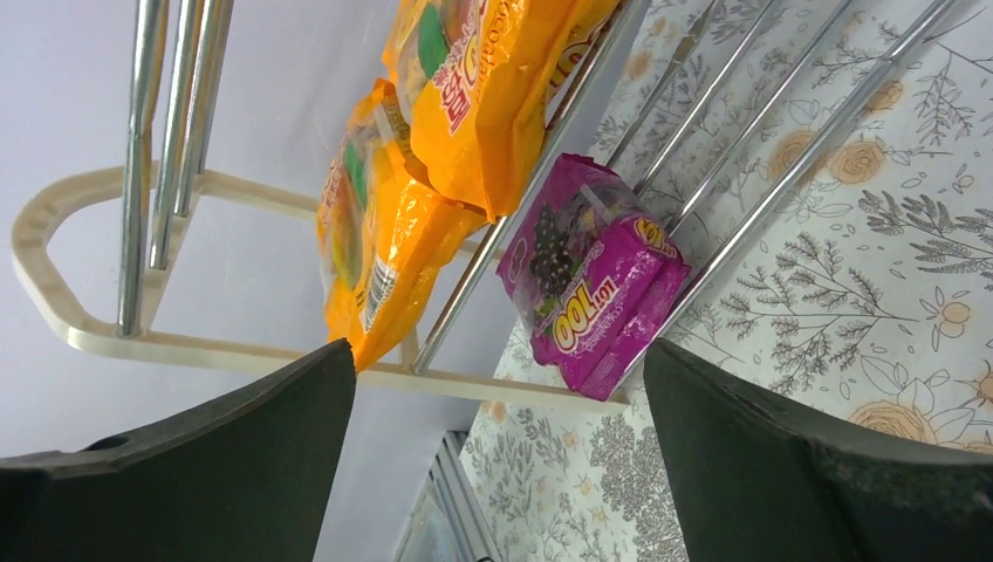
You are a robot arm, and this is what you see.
**Question:** Is it a move to the right to line the TCP up with the orange bag at (x=418, y=225)? Write 1 for yes and 0 for no.
**Answer:** 0

**Question:** Is it a move to the right to line the TCP up with the purple bag at (x=590, y=269)? Write 1 for yes and 0 for no.
**Answer:** 1

**Question:** How much approach distance remains between the fingertips and the purple bag at (x=590, y=269) in inches? Just the number.
**Answer:** 6.2

**Question:** How far forward of the tool tip is the orange bag at (x=418, y=225), along the tool axis in inches? Just the number.
**Answer:** 3.7

